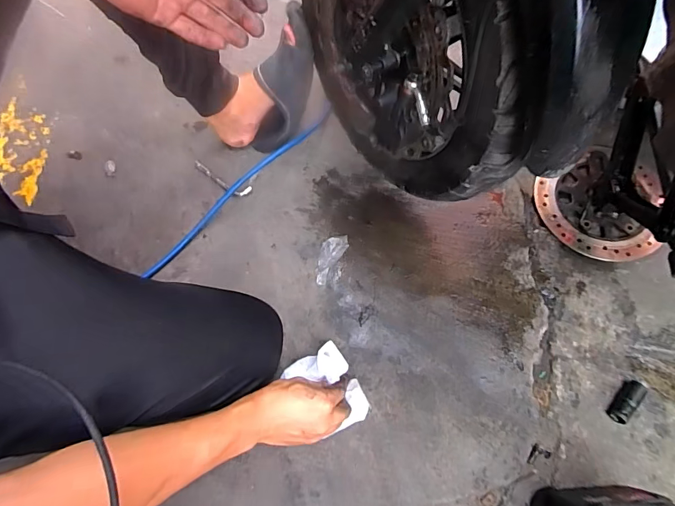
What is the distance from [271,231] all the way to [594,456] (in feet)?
1.831

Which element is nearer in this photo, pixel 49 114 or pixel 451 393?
pixel 451 393

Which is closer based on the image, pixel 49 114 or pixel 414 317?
pixel 414 317

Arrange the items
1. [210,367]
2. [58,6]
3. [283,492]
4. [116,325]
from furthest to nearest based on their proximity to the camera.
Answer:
1. [58,6]
2. [283,492]
3. [210,367]
4. [116,325]

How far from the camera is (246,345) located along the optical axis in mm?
513

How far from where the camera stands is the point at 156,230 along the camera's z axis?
0.681 meters

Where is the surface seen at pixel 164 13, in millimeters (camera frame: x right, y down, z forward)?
(-165, -229, 392)

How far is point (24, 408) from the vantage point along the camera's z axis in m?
0.351

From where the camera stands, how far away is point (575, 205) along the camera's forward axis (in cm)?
68.3

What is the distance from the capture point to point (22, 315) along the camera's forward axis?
14.69 inches

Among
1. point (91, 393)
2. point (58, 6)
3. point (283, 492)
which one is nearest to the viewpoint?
point (91, 393)

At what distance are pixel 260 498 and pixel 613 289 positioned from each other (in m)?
0.592

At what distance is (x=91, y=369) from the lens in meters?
0.376

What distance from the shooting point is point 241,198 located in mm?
701

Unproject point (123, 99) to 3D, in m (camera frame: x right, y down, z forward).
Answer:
(-0.422, -0.302, 0.803)

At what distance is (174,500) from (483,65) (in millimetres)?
619

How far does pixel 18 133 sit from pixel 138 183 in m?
0.255

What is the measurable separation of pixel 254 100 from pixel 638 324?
67.8 centimetres

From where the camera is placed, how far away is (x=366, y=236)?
0.670 m

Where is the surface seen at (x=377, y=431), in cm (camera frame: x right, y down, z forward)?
(5.4, 24.4, 56.1)

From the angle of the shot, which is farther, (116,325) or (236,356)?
(236,356)

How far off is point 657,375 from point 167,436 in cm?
64.5

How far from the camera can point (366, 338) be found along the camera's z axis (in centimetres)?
61.2
